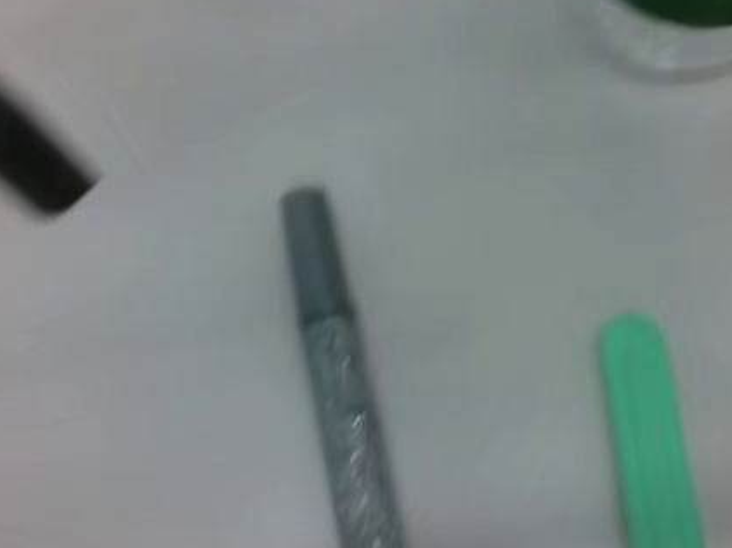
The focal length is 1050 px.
- distance from camera to point <602, 226>: 10 inches
- point <316, 359> observed depth: 9 inches
- point <195, 77> camera depth: 11 inches
- point <42, 323> depth estimate: 10 inches
- point <104, 486> distance to camera: 10 inches
- point <411, 205> depth: 10 inches
